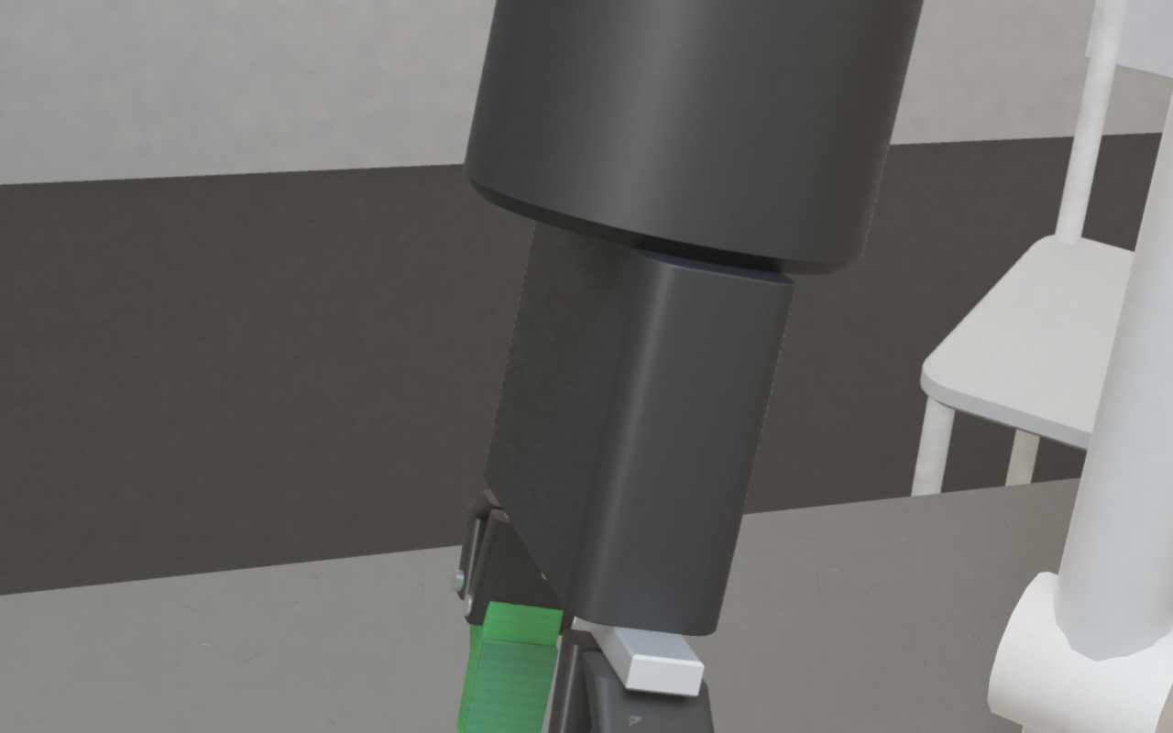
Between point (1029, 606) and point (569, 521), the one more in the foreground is point (569, 521).
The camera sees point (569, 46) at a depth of 13.3 inches.
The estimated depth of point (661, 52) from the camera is 13.1 inches.
